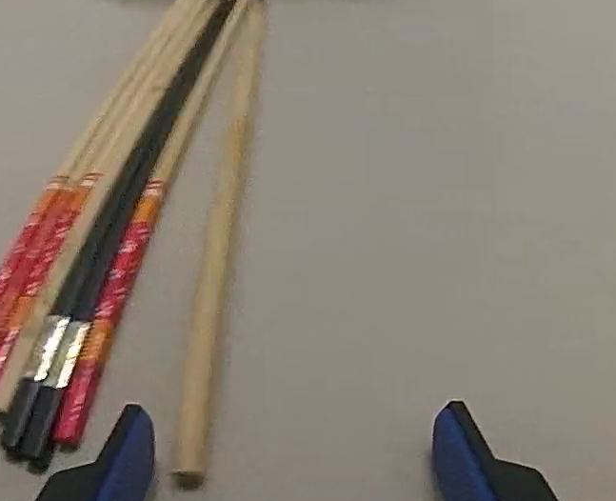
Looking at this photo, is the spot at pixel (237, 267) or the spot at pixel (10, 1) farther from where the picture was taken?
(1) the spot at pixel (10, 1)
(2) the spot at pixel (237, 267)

(1)

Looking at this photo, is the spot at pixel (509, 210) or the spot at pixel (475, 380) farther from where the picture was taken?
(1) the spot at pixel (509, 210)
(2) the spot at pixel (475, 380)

(1)

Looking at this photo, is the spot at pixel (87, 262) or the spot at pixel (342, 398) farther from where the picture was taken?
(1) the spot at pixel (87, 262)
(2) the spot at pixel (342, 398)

(1)

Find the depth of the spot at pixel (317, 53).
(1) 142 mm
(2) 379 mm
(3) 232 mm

(3)

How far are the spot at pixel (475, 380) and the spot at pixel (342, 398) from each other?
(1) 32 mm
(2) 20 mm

(1)

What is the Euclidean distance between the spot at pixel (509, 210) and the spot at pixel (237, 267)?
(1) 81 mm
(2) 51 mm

(1)

